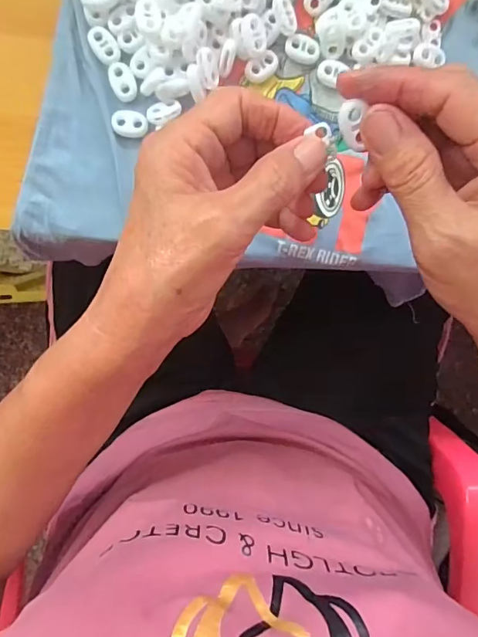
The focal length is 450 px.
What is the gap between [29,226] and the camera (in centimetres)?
29.0

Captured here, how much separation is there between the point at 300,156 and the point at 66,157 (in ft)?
0.553

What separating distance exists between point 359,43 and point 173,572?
1.042 feet

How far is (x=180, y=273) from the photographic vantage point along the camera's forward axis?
0.611 ft

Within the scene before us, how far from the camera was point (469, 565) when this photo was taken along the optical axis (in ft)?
1.302

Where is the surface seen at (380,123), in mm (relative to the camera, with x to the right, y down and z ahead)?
(60, -83, 194)

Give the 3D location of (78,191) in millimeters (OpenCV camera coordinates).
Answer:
(-106, -83, 297)

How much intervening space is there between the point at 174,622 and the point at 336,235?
238 millimetres

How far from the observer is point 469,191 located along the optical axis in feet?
0.636

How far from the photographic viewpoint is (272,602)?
0.196 meters

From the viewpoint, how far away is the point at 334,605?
0.191 m

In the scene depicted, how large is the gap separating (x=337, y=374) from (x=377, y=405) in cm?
4.9

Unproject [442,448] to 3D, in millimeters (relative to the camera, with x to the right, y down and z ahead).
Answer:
(201, 130, 449)

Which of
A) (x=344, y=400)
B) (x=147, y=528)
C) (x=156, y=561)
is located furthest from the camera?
(x=344, y=400)

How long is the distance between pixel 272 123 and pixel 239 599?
0.213 metres

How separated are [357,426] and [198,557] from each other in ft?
0.866

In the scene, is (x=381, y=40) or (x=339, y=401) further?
(x=339, y=401)

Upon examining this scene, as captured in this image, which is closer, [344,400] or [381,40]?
[381,40]

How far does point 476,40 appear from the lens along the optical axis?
0.986 feet

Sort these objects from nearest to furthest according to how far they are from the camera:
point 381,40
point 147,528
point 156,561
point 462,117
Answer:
1. point 462,117
2. point 156,561
3. point 147,528
4. point 381,40

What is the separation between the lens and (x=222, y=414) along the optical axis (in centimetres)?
38.6

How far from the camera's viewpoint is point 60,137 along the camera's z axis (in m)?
0.287
